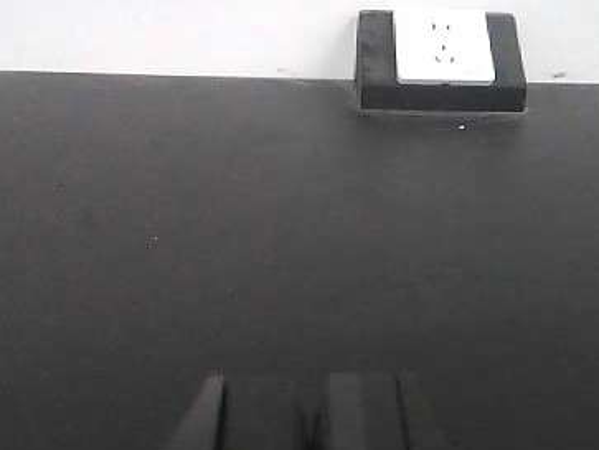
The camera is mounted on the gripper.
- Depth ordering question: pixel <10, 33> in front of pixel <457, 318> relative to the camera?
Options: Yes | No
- No
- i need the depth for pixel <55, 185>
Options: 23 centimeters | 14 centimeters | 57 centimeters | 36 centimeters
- 57 centimeters
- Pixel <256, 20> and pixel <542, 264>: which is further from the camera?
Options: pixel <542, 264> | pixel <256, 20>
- pixel <256, 20>
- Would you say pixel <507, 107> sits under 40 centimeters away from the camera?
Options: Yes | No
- No
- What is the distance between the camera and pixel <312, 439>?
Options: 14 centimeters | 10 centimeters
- 10 centimeters
